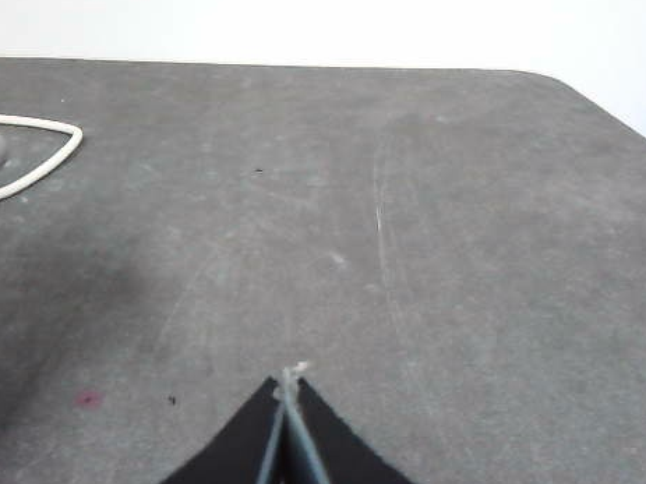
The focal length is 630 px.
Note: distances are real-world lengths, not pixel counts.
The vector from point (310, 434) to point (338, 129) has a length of 500 millimetres.
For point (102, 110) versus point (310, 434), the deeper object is point (102, 110).
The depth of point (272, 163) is 504 millimetres.
